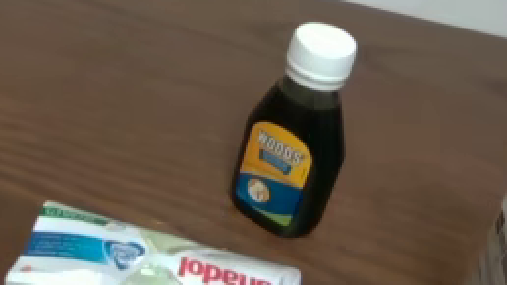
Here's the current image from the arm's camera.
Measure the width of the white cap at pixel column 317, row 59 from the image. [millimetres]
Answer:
30 mm
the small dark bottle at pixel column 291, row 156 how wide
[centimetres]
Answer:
5 cm
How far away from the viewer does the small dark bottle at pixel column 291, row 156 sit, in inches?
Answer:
12 in
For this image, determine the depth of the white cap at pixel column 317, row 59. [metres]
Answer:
0.29 m
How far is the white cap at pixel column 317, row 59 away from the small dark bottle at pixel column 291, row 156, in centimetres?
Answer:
5 cm
